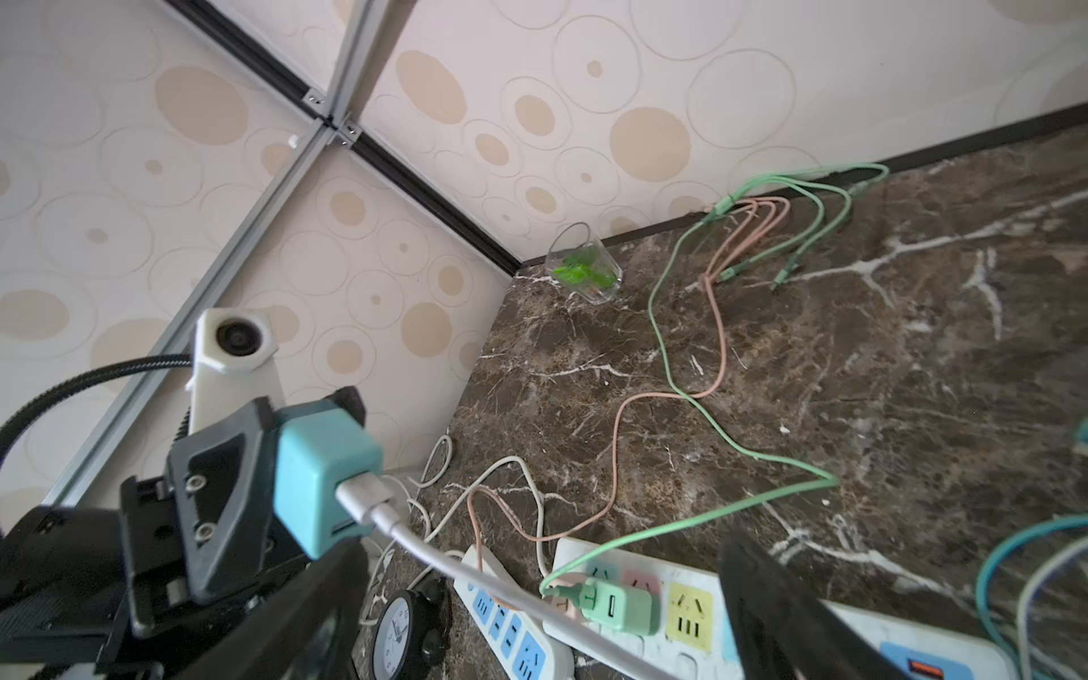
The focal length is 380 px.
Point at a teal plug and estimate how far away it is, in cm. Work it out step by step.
Location: (613, 605)
Edges: (547, 589), (651, 615)
Apparent span = sqrt((651 - 547)**2 + (615 - 589)**2) = 107 px
Actual span ~ 7.8 cm
Distance from the camera = focal length * actual span / apparent span = 380 * 7.8 / 107 = 27.7 cm
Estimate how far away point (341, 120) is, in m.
0.63
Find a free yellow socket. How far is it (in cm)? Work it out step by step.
Location: (689, 621)
Edges: (667, 615), (713, 619)
Apparent span = sqrt((713 - 667)**2 + (619 - 615)**2) = 46 px
Actual span ~ 3.3 cm
Distance from the camera = focal length * actual span / apparent span = 380 * 3.3 / 46 = 27.3 cm
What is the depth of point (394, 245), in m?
0.74
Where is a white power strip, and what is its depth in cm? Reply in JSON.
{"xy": [534, 657], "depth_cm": 35.0}
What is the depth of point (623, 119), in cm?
47.0
